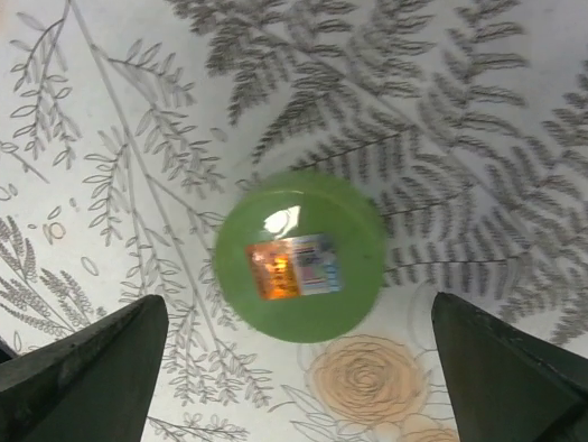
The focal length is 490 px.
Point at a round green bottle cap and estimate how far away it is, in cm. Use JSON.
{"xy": [301, 235], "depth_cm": 12.1}
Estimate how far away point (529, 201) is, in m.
0.135
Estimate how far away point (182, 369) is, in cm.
18.5
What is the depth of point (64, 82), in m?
0.146
